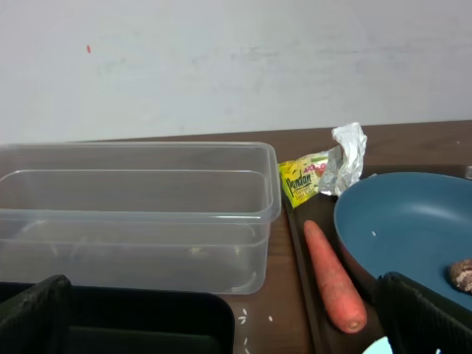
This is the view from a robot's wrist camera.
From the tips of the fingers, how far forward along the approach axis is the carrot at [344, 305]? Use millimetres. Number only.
105
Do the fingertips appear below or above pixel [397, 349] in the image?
above
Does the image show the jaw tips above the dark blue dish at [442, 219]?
no
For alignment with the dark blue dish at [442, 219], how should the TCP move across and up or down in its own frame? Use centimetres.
24.0 right; 12.4 down
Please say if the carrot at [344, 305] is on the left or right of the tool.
right
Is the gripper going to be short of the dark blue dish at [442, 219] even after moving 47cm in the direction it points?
no
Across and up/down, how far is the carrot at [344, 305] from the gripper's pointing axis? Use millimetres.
92 right; 123 down
